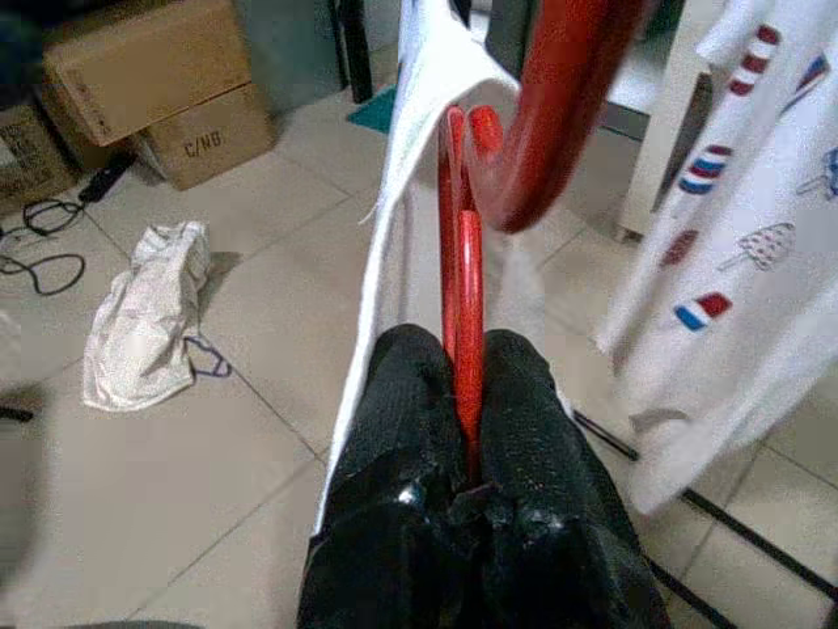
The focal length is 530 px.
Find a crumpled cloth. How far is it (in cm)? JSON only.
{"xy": [145, 316], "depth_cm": 104.2}
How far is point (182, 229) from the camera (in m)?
1.14
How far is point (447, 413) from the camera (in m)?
0.07
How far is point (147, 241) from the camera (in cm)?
118.4
